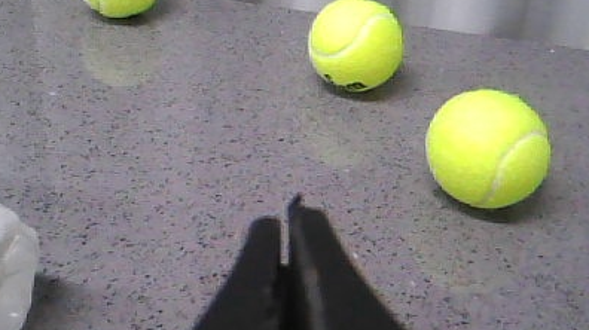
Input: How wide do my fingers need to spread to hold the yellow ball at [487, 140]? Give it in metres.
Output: 0.065
